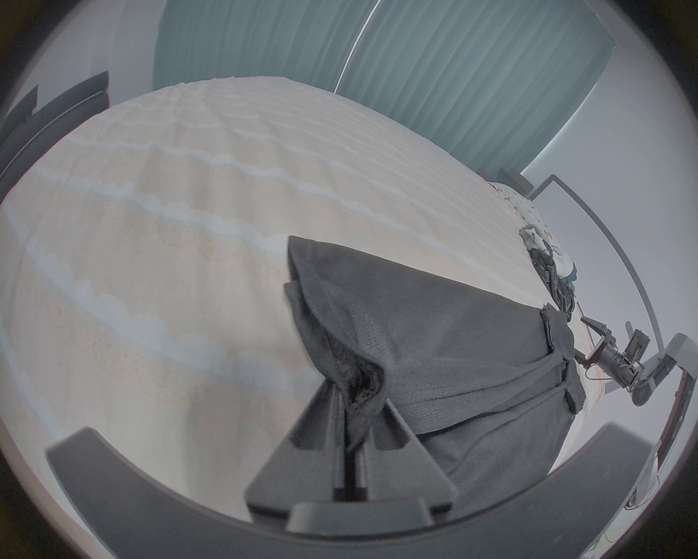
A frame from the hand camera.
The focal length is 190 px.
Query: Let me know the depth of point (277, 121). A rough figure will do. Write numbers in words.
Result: Twenty-three centimetres.
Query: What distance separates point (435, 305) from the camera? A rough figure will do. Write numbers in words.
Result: Fourteen centimetres.
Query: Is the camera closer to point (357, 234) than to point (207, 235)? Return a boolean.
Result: False
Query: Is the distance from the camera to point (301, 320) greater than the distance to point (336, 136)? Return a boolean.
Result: False
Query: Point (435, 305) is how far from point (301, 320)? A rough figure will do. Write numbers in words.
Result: Eleven centimetres.
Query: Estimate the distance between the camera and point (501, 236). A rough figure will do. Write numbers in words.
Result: Thirty-nine centimetres.
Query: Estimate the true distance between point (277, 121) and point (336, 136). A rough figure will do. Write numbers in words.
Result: Ten centimetres.
